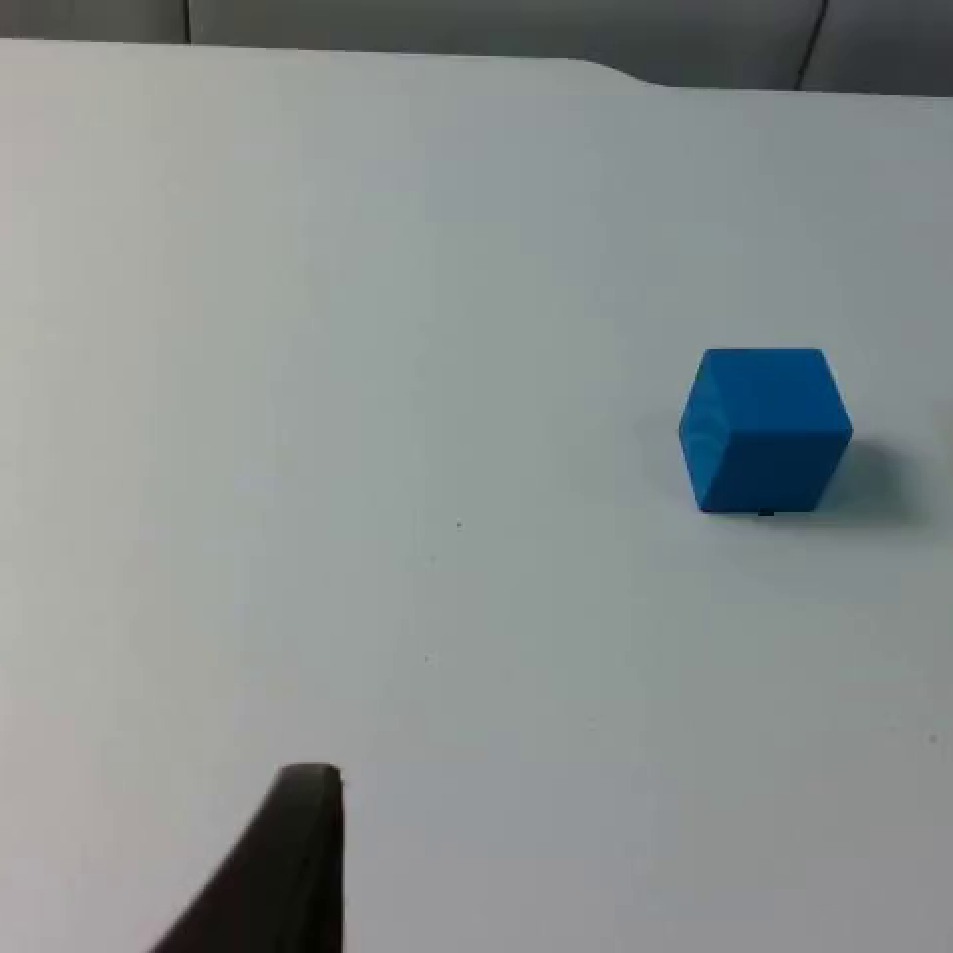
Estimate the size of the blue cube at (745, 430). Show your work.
Physical span ≈ 7.4 cm
Opposite edges: (680, 430), (850, 430)
Apparent span = 850 - 680 = 170 px
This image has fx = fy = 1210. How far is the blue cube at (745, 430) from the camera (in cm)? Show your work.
Depth = focal length · physical span / apparent span = 1210 · 7.4 / 170 = 52.7 cm
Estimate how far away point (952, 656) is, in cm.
48.2
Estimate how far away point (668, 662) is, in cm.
47.3
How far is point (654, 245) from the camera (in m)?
0.645
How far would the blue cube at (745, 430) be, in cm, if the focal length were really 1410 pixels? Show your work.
Depth = focal length · physical span / apparent span = 1410 · 7.4 / 170 = 61.4 cm
